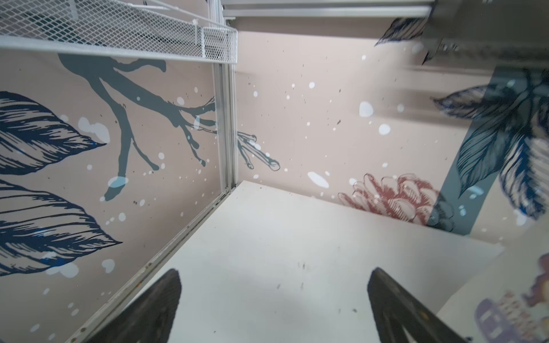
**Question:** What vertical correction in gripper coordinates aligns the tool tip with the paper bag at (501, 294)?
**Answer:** down by 6.7 centimetres

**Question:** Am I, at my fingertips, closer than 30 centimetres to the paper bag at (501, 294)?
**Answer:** yes

